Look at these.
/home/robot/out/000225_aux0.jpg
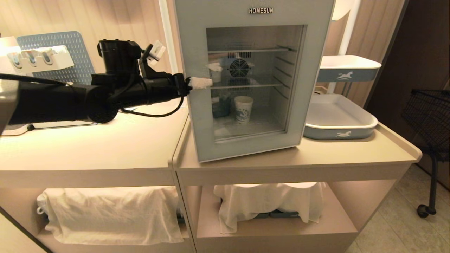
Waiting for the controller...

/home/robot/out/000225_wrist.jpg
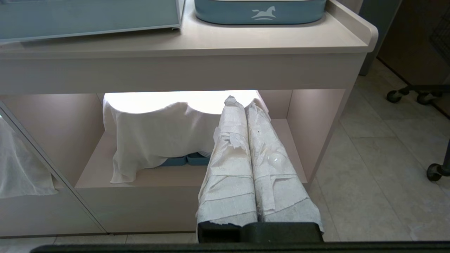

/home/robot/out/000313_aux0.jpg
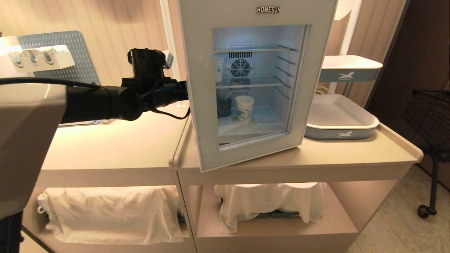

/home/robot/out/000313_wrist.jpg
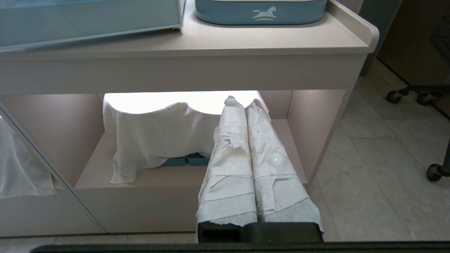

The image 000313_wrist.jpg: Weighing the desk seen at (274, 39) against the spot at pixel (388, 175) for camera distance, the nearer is the desk seen at (274, 39).
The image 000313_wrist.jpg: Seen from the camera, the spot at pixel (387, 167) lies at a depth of 1.358 m.
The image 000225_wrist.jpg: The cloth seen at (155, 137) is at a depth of 0.767 m.
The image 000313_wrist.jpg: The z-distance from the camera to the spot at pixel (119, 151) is 0.785 m.
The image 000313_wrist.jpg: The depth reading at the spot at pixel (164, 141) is 0.776 m.
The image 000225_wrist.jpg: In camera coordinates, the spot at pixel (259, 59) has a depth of 0.486 m.
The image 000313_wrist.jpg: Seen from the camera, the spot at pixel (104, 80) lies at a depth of 0.504 m.
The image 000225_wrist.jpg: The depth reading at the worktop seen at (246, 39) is 0.498 m.
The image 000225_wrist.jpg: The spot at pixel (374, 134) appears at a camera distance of 1.540 m.
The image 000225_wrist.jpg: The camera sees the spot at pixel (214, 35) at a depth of 0.511 m.
